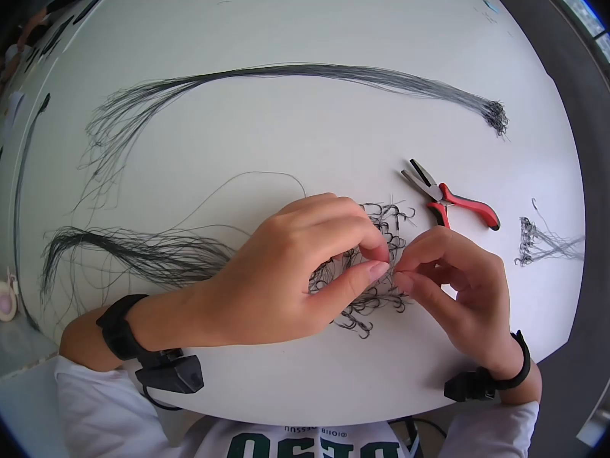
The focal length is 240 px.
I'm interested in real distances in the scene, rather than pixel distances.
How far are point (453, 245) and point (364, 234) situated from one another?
0.057m

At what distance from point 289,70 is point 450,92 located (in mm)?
176

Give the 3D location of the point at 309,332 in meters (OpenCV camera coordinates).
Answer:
(0.002, 0.057, 0.121)

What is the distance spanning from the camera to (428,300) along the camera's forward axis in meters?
0.127

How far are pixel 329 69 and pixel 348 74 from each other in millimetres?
19

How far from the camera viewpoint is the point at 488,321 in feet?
0.339

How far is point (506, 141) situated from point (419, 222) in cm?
18.1

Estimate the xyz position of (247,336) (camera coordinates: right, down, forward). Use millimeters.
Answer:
(-33, 61, 120)

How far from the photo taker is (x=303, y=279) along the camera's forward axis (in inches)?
4.51

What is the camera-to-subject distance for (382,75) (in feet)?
0.615

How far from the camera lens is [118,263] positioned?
176 mm

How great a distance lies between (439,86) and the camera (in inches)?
7.48

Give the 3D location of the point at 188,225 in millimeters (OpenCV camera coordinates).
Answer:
(-100, -3, 183)

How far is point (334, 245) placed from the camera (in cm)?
11.8

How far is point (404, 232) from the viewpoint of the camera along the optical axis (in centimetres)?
18.6

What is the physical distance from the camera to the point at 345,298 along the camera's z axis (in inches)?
4.93
